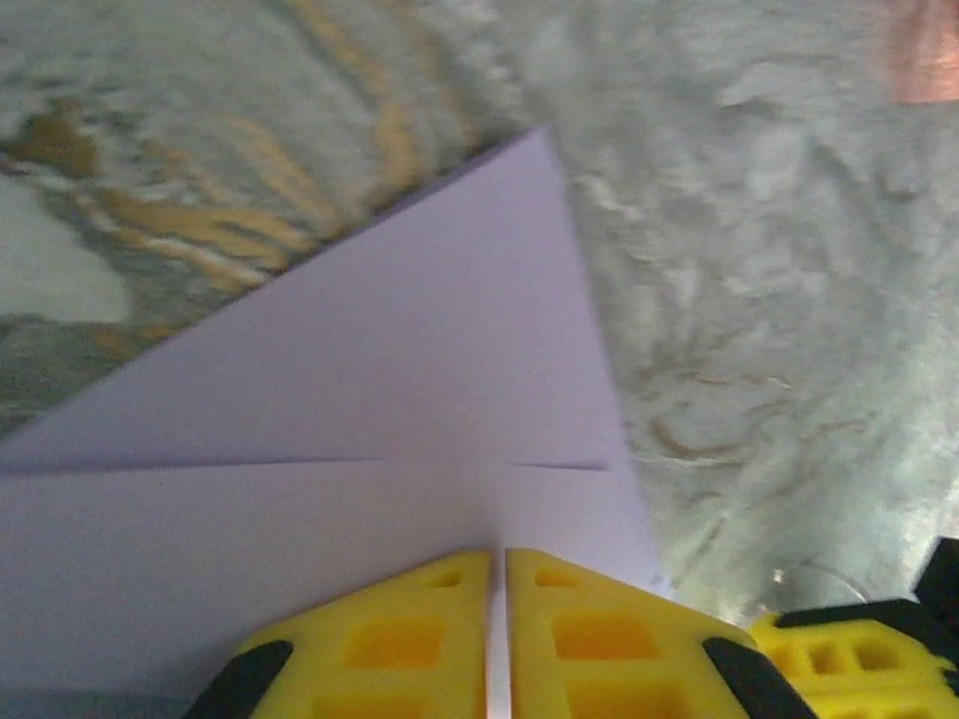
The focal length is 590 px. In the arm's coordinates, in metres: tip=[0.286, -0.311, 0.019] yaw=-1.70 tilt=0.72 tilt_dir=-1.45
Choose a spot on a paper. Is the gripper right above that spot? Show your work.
Paper: at (141, 572)
Spot straight below the gripper: (484, 573)
Gap right in the image ≈ -0.046 m
Gap up in the image ≈ 0.022 m
Image right, in the arm's axes = (cos(yaw), sin(yaw)) = (cos(-1.70), sin(-1.70)) = (-0.129, -0.992)
Image up, in the arm's axes = (-sin(yaw), cos(yaw)) = (0.992, -0.129)
Move = gap right × image right + gap up × image up = -0.046 × (-0.129, -0.992) + 0.022 × (0.992, -0.129) = (0.028, 0.043) m
New position = tip + move = (0.286, -0.311) + (0.028, 0.043) = (0.314, -0.268) m
Distance to move = √(0.028² + 0.043²) = 0.051 m
Lined up (within 0.02 m)? 0.051 ≥ 0.02, so no
